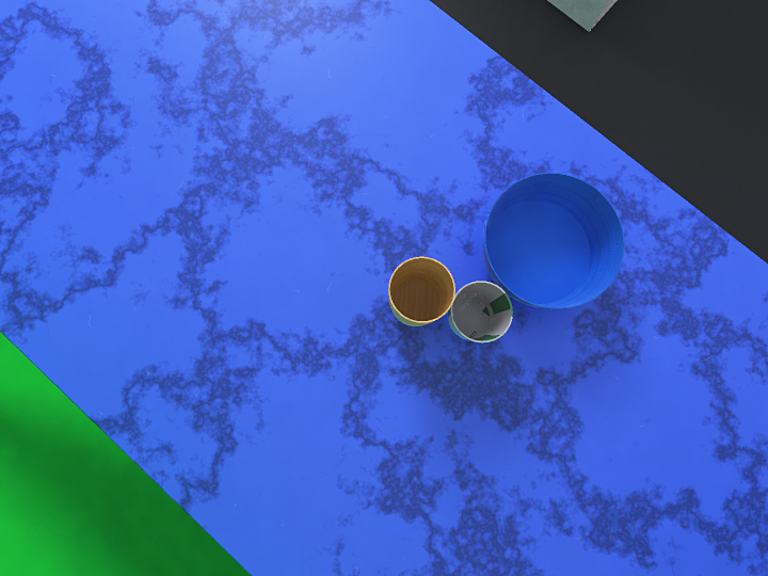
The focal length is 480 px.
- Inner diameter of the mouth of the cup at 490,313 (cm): 5.2 cm
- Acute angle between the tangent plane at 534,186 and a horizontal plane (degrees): 80 degrees
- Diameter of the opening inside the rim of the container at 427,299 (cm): 5.3 cm
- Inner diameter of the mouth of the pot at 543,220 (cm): 12.6 cm
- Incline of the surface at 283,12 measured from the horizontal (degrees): 0 degrees
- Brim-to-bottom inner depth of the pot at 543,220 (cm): 5.0 cm
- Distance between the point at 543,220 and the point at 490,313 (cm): 11.3 cm
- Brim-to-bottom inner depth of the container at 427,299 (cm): 8.6 cm
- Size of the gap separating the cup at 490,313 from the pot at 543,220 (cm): 0.6 cm
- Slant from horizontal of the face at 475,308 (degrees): 0 degrees
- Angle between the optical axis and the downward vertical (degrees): 9 degrees
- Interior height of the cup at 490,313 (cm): 6.0 cm
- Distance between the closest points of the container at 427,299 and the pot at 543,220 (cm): 4.4 cm
